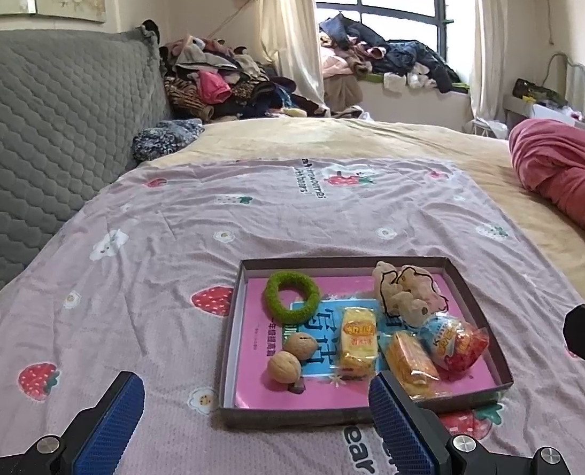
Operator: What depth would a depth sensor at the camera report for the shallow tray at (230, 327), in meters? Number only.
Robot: 0.356
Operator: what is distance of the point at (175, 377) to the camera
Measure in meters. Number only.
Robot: 0.316
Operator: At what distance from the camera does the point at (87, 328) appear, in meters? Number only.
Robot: 0.363
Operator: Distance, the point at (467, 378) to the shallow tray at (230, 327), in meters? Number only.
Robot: 0.277
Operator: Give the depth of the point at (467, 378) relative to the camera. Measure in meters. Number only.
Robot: 0.306
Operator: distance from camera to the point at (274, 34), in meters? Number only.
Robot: 2.184
